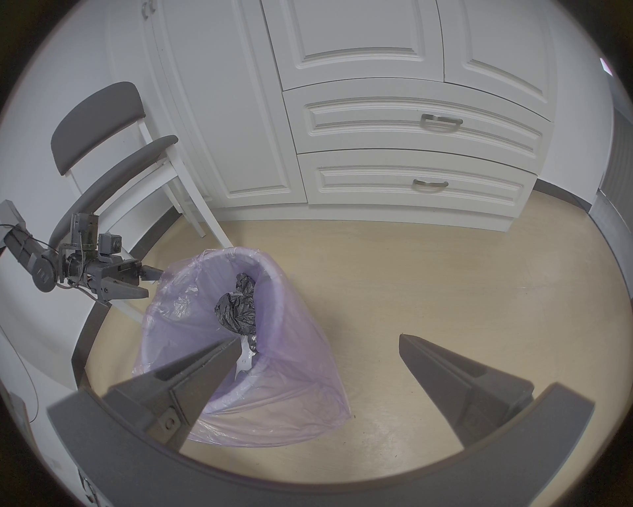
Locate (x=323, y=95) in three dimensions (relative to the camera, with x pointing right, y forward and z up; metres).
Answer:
(0.018, 0.330, 0.391)

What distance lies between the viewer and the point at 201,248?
693 mm

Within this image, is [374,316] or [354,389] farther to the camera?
[374,316]

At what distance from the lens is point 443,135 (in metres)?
0.321

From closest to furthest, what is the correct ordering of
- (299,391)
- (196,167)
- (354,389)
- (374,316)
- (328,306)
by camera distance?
(299,391)
(354,389)
(374,316)
(328,306)
(196,167)

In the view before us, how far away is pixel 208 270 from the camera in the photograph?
0.260m

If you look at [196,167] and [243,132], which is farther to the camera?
[196,167]

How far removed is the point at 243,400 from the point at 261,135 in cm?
59.4

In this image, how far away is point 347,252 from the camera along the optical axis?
0.531m

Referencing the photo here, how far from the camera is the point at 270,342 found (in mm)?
147

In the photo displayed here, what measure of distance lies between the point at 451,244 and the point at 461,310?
237 mm

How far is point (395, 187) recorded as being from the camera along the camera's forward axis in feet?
1.567

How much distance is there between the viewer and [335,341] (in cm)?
36.1

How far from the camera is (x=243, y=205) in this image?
68.0 cm

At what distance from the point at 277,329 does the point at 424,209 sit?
57.8 cm

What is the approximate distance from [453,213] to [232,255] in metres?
0.657

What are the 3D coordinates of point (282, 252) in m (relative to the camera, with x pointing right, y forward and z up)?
(-0.115, 0.582, 0.007)

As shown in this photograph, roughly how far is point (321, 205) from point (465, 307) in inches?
21.50

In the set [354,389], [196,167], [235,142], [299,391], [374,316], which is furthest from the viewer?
[196,167]

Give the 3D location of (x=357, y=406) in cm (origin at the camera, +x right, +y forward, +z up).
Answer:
(8.0, 26.0, -29.5)

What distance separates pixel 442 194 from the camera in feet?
1.449

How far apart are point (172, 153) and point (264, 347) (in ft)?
1.422

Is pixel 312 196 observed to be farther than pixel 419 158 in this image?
Yes
